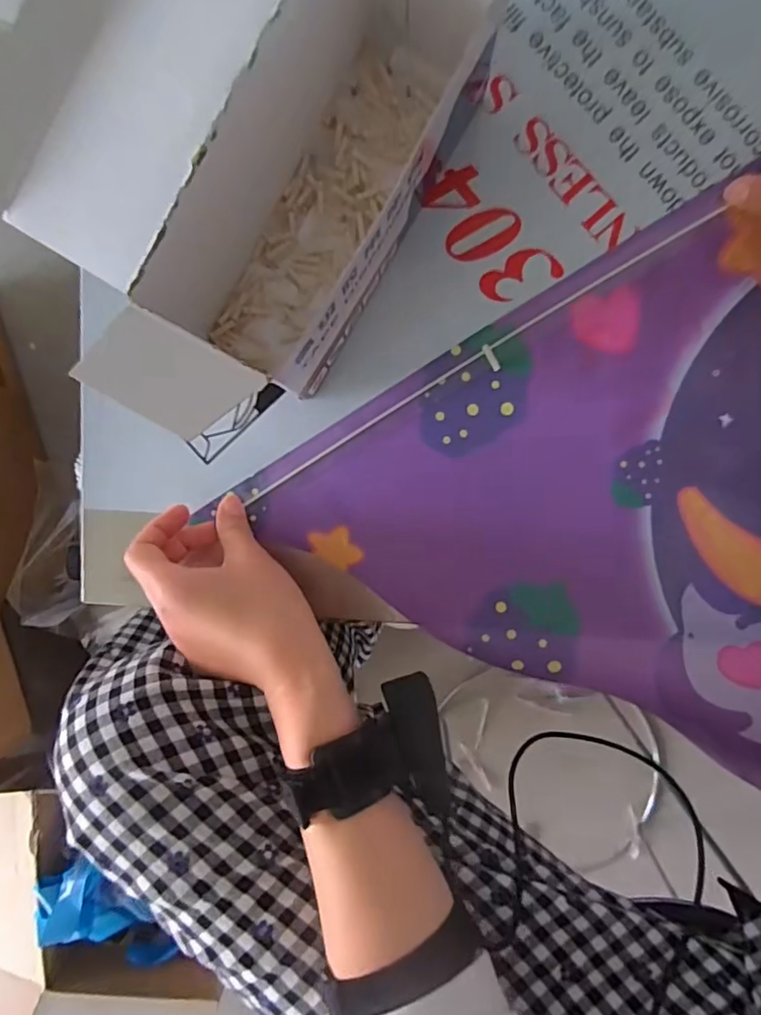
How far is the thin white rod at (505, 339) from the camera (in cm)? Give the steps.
Opposite edges: (245, 502), (723, 206)
Actual size ≈ 34.9 cm
Size in the image = √((723 − 245)² + (502 − 206)²) = 562 px
Focal length ≈ 560 px
Depth = focal length × actual size / size in the image = 560 × 34.9 / 562 = 34.8 cm
